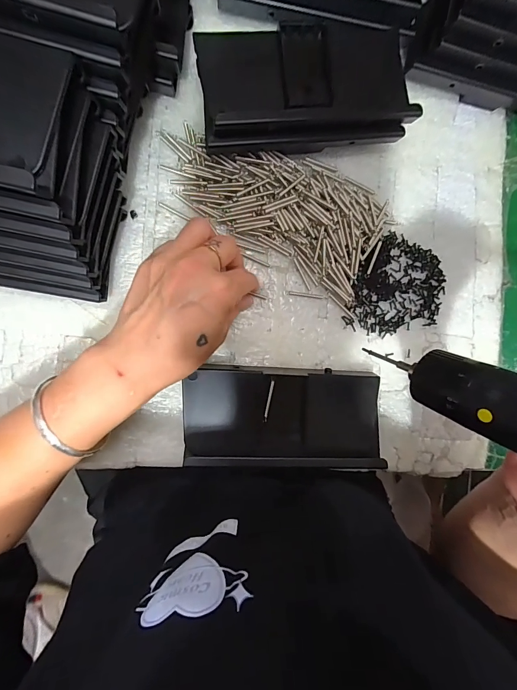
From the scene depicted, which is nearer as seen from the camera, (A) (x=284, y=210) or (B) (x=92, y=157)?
(B) (x=92, y=157)

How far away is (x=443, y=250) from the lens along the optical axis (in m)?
0.318

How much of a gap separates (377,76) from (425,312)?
204mm

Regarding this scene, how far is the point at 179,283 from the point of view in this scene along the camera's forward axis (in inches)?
8.36

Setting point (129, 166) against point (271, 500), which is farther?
point (129, 166)

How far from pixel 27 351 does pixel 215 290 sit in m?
0.178

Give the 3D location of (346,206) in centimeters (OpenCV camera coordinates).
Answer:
(7.7, -12.1, 29.7)

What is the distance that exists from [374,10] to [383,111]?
86mm

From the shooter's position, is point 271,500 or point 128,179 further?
point 128,179

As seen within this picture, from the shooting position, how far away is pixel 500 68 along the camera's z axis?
28.9 centimetres

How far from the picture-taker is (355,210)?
0.299 meters

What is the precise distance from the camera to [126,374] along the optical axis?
8.11 inches

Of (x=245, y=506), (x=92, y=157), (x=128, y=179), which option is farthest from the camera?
(x=128, y=179)

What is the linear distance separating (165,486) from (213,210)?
279 mm

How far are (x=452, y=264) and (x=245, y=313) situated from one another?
0.658ft

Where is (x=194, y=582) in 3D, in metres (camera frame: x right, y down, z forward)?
(-0.034, 0.127, 0.182)

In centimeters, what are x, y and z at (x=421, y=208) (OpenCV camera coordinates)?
(15.2, -12.8, 31.7)

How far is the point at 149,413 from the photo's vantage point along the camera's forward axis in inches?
11.23

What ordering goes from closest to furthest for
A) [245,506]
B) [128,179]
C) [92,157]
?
[92,157], [245,506], [128,179]

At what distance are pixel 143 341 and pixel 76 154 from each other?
0.363ft

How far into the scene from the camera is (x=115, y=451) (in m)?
0.280

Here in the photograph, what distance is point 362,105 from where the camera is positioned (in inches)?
11.06

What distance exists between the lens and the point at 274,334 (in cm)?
30.1
